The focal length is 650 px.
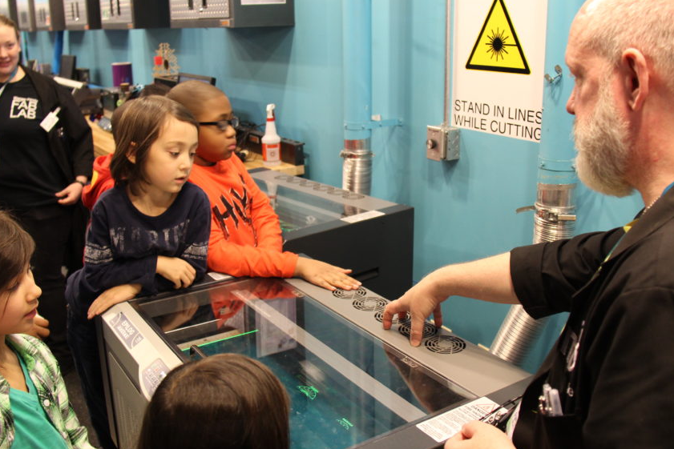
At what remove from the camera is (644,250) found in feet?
2.28

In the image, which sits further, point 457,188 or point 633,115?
point 457,188

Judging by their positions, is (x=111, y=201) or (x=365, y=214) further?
(x=365, y=214)

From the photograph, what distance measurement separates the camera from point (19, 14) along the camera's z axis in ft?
21.2

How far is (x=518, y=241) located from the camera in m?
2.22

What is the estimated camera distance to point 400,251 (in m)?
2.17

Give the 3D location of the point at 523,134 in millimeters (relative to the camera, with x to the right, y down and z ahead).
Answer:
(612, -297, 2111)

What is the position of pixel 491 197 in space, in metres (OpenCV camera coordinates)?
(0.55, -0.10, 2.31)

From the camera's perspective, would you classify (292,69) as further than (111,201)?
Yes

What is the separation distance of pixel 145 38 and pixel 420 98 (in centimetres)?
299

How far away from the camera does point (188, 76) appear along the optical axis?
360cm

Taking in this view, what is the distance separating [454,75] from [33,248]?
5.38 feet

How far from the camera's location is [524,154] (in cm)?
214

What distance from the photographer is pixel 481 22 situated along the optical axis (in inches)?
85.7

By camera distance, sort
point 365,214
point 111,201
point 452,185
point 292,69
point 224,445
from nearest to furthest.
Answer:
point 224,445
point 111,201
point 365,214
point 452,185
point 292,69

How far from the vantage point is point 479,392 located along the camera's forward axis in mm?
1091

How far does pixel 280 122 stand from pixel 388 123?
925 mm

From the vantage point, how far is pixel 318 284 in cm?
157

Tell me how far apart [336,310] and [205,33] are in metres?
2.90

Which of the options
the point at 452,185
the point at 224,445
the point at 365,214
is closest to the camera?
the point at 224,445

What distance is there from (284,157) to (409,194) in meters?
0.75

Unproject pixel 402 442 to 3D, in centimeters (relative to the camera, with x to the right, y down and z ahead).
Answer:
(10, 32, 96)

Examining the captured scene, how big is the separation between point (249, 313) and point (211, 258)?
0.25 metres
